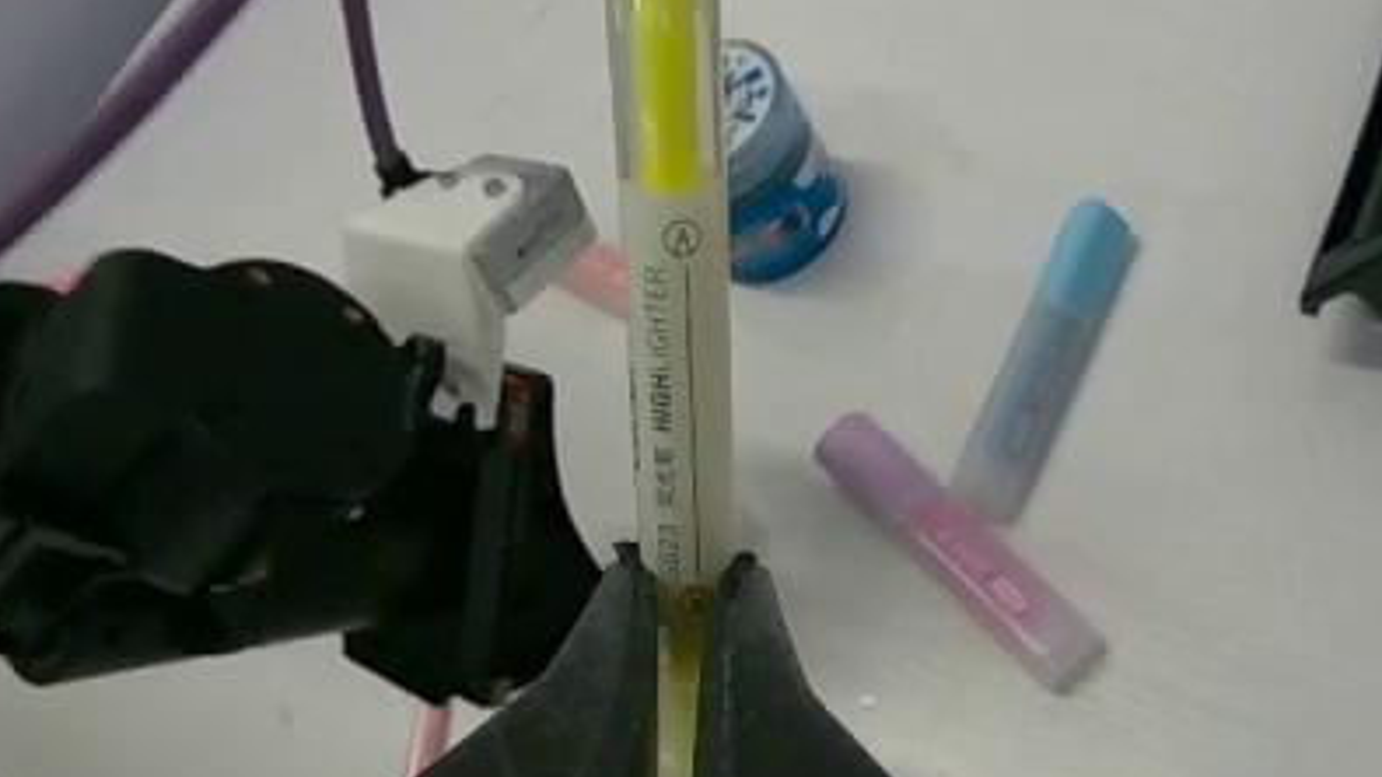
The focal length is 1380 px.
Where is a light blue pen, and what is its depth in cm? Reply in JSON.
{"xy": [1089, 257], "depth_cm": 46.4}
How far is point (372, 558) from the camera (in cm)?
35.4
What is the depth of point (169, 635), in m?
0.320
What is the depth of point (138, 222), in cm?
72.4
